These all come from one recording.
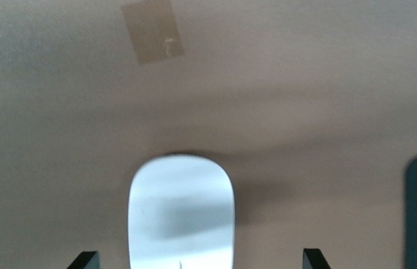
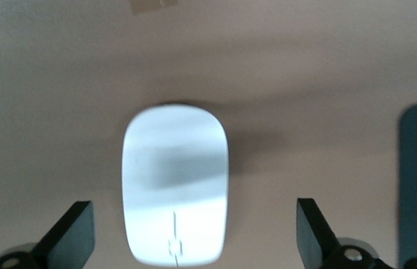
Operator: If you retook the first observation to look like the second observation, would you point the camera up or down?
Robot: Down
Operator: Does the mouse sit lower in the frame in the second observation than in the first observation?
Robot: No
